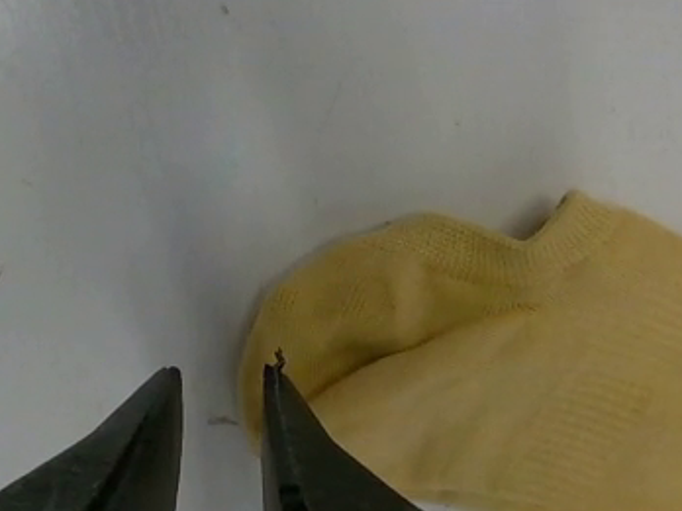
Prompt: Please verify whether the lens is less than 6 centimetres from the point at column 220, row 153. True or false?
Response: false

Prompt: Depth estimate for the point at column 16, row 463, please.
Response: 16.3 centimetres

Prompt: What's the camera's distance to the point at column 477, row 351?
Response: 16.9 centimetres

